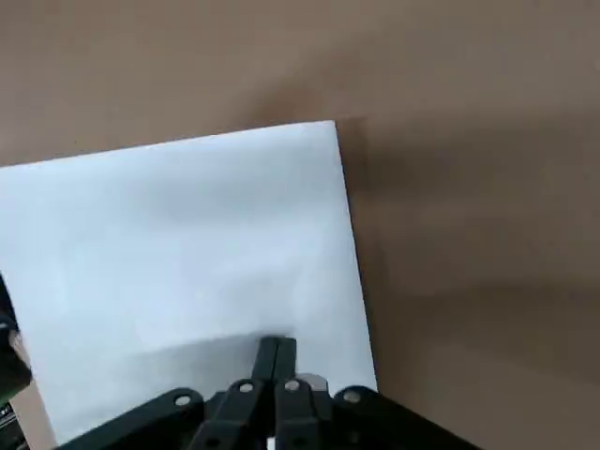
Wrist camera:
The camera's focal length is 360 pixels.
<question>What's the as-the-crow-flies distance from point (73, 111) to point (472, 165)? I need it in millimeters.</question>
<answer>about 331 millimeters</answer>
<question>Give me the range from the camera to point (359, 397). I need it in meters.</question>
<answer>about 0.100 meters</answer>
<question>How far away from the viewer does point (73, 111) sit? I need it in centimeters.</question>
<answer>about 31.9 centimeters</answer>
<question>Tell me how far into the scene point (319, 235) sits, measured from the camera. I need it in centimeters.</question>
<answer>about 15.9 centimeters</answer>
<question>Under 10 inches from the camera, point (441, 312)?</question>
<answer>yes</answer>
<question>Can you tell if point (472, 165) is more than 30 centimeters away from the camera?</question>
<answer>no</answer>
